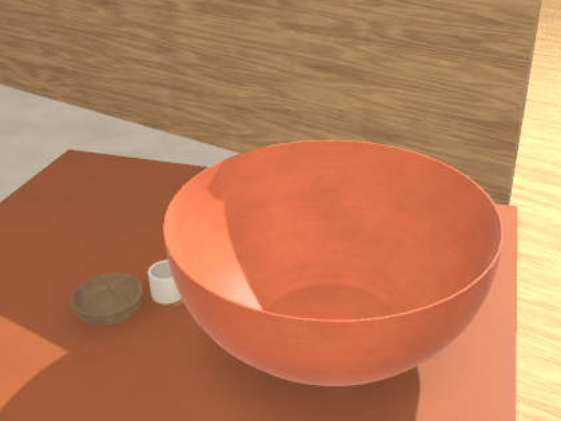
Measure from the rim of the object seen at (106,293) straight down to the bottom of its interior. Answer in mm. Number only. 13
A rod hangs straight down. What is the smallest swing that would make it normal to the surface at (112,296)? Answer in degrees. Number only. 0
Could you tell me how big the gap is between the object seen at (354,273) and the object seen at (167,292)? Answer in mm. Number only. 38
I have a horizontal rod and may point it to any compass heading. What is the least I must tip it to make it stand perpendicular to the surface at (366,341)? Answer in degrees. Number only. 5
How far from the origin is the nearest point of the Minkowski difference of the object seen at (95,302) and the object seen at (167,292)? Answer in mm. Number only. 7
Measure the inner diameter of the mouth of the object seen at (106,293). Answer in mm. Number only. 55
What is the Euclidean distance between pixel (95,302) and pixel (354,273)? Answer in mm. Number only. 229
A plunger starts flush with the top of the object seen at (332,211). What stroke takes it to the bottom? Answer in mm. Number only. 111
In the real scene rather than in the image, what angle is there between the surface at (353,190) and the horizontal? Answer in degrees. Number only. 70
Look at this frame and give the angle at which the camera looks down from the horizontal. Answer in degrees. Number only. 31
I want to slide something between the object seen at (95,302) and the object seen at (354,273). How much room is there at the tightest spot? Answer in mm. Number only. 65
